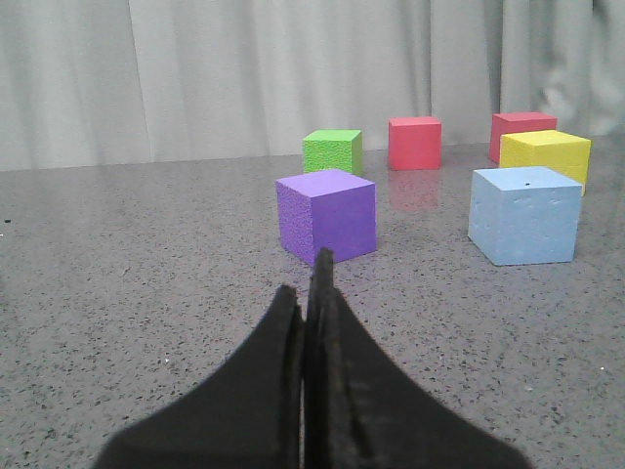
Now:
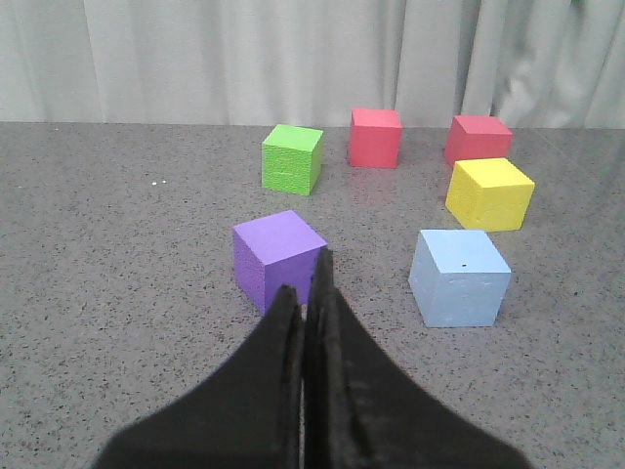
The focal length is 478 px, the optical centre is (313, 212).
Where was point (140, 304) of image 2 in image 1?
[184, 265]
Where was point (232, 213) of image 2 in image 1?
[276, 205]
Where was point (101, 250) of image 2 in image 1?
[146, 234]
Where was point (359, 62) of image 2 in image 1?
[391, 82]
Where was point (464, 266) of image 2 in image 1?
[527, 184]
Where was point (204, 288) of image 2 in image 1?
[250, 252]
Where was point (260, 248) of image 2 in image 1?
[305, 189]
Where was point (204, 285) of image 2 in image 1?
[250, 250]
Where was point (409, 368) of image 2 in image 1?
[482, 295]
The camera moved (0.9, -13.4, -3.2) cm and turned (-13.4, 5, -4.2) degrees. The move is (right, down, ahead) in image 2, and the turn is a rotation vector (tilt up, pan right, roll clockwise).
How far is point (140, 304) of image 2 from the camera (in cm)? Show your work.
Same point in image 1: (184, 265)
Lens distortion: small
Without the rotation = (184, 265) rotated by (13.4, -5, 4.2) degrees = (138, 141)
Disparity in y = 141 - 304 = -163 px
Pixels from centre = 141 - 212 = -71 px
Depth = (focal length · move down - pixels from centre · move ahead) / disparity = (478 · (-13.4) - (-71) · (-3.2)) / (-163) = (-6405.2 - 227.2) / (-163) = -6632.4 / (-163) = 40.7 cm
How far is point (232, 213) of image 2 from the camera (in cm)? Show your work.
Same point in image 1: (276, 205)
Lens distortion: small
Without the rotation = (276, 205) rotated by (13.4, -5, 4.2) degrees = (236, 86)
Disparity in y = 86 - 213 = -127 px
Pixels from centre = 86 - 212 = -126 px
Depth = (focal length · move down - pixels from centre · move ahead) / disparity = (478 · (-13.4) - (-126) · (-3.2)) / (-127) = (-6405.2 - 403.2) / (-127) = -6808.4 / (-127) = 53.6 cm
